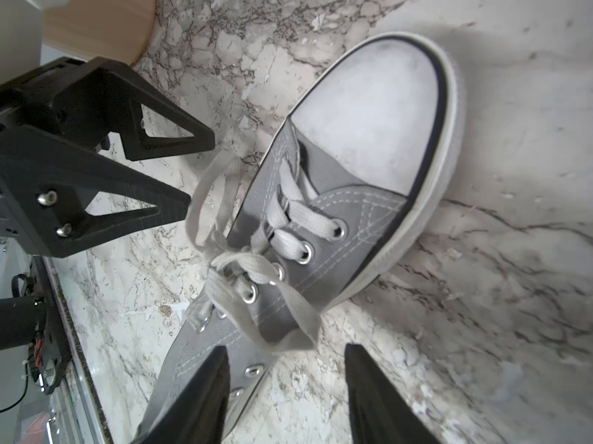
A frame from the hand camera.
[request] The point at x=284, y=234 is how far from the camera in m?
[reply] 0.108 meters.
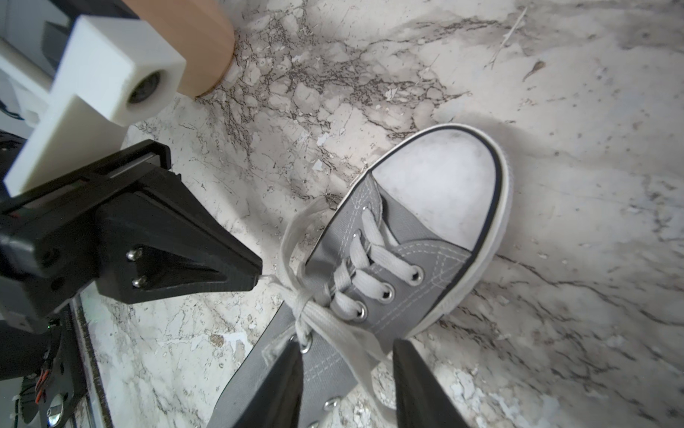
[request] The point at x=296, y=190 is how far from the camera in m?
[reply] 0.222 meters.
